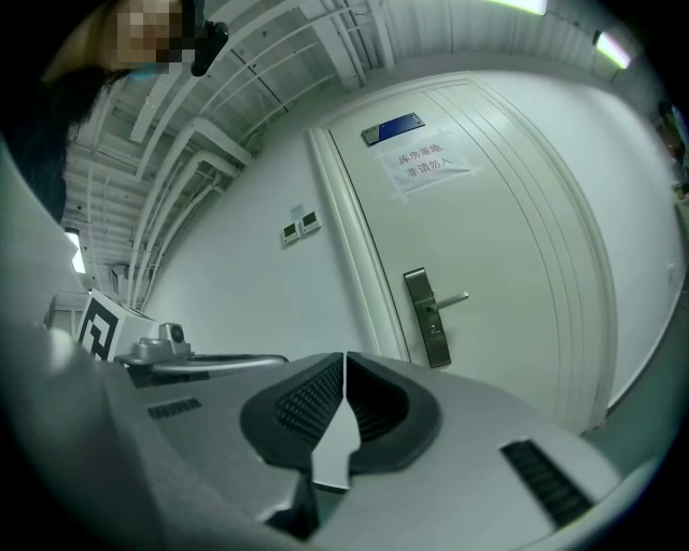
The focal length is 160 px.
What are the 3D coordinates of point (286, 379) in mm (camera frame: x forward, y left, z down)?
(62, 26, 47)

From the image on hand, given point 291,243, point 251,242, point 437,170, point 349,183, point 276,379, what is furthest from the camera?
point 251,242

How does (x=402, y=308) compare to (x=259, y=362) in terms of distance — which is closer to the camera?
(x=259, y=362)

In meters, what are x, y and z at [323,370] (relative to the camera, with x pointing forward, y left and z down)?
(0.081, 0.012, 0.054)

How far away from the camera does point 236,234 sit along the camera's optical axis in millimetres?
887

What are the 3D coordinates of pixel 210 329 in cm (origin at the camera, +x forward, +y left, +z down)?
(93.1, 96.3, 40.5)

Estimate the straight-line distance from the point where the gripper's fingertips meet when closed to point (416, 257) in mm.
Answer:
483

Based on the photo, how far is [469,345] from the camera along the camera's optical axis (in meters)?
0.420

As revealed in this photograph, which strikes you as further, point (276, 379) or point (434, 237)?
point (434, 237)

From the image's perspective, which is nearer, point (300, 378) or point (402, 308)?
point (300, 378)

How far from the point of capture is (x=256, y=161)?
91.9 centimetres

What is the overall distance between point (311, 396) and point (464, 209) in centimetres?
64.1

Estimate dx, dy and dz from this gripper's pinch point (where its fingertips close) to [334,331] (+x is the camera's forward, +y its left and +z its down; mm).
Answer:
(485, 35, 169)

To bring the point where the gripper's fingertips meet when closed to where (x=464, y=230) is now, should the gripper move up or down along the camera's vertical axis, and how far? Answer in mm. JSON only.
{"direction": "up", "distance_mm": 193}

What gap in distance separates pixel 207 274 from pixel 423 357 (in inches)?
55.62

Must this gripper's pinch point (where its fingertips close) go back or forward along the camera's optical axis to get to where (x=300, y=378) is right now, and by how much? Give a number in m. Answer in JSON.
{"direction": "back", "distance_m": 0.041}

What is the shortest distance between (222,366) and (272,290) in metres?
0.683

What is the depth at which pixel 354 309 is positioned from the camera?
1.876 ft

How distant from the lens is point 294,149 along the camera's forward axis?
78.7 cm

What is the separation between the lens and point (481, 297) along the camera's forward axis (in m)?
0.423

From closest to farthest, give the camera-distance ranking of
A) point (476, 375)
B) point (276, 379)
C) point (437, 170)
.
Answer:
point (276, 379)
point (476, 375)
point (437, 170)

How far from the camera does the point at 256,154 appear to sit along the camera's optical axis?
0.928m

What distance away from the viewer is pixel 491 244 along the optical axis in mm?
422

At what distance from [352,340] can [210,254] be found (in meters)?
1.179

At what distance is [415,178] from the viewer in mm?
532

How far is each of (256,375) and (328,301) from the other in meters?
0.555

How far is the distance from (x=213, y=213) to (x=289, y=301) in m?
1.088
